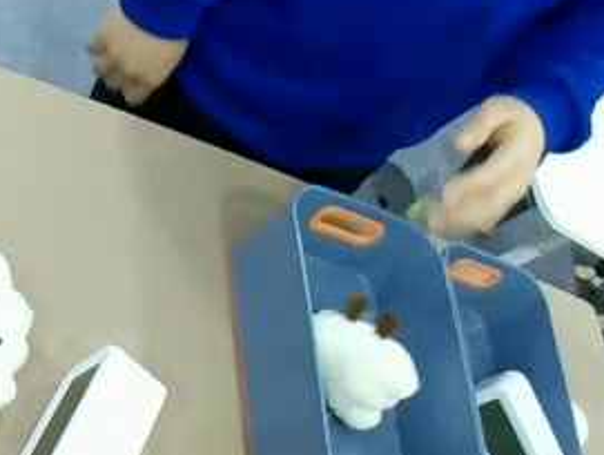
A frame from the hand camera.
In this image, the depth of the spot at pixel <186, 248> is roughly 67.3 cm.
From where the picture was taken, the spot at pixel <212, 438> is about 60.5 cm away.
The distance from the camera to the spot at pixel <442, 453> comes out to 71.1 cm.
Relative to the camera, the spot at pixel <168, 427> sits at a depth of 58.1 cm.
